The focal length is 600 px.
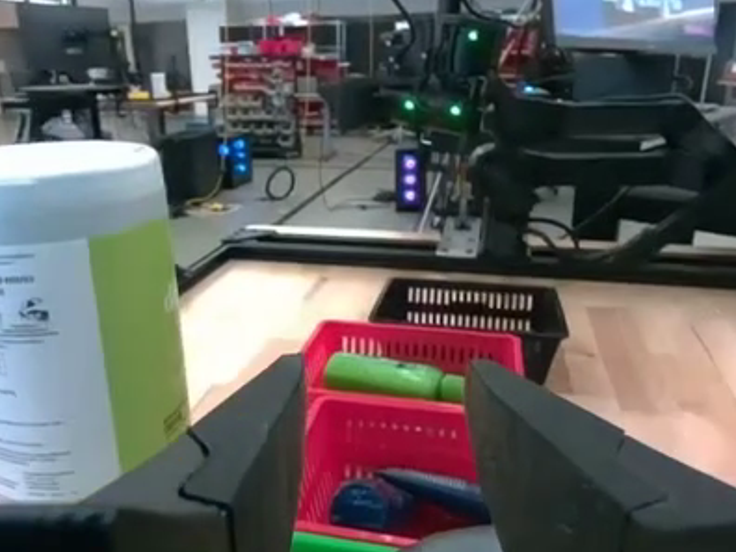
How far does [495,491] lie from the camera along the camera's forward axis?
0.09m

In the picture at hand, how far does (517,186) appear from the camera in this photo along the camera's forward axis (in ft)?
2.28

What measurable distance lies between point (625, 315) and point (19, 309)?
0.47 meters

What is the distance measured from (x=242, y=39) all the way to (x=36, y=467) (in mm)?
4411

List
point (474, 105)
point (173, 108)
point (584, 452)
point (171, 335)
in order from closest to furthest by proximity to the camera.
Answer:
point (584, 452), point (171, 335), point (474, 105), point (173, 108)

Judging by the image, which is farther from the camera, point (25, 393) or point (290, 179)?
point (290, 179)

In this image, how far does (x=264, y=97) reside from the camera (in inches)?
163.31

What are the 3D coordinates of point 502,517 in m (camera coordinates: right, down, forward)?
(0.020, 0.036, 0.090)

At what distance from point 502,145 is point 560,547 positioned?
646mm

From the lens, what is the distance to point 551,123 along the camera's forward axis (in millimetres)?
663

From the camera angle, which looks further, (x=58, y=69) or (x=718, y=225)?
(x=58, y=69)

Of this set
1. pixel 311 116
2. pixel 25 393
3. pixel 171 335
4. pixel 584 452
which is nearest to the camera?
pixel 584 452

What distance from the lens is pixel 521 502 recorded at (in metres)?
0.08

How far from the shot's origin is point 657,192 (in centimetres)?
71.7

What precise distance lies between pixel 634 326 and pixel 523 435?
1.557 feet

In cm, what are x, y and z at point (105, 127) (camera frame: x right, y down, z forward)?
(-160.5, -90.8, 357.2)

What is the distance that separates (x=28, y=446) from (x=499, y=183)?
553 millimetres

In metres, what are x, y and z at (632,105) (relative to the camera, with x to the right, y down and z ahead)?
(0.283, -0.183, 0.659)

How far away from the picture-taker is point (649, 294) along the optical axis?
572 millimetres

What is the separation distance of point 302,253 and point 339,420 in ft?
1.11

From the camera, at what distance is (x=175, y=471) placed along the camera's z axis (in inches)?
2.50

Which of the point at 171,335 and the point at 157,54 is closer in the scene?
the point at 171,335

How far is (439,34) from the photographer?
663 mm
